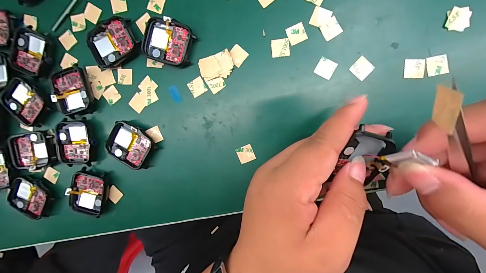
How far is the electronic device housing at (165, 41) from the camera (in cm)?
19.0
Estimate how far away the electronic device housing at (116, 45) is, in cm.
19.7
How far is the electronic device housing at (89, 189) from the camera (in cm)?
21.4
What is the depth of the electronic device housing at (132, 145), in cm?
20.5
